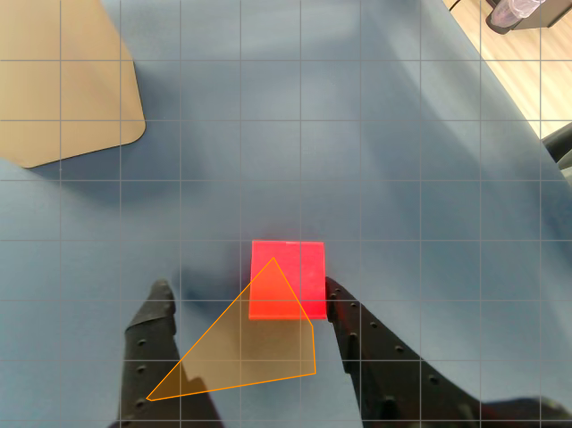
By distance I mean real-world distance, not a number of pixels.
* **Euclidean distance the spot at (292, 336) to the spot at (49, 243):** 14 centimeters
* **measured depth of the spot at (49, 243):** 16 centimeters
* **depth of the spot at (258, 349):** 16 centimeters
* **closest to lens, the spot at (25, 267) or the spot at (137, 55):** the spot at (25, 267)
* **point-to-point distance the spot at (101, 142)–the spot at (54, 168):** 3 centimeters
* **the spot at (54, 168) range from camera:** 17 centimeters
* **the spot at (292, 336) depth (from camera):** 16 centimeters
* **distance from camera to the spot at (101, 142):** 17 centimeters
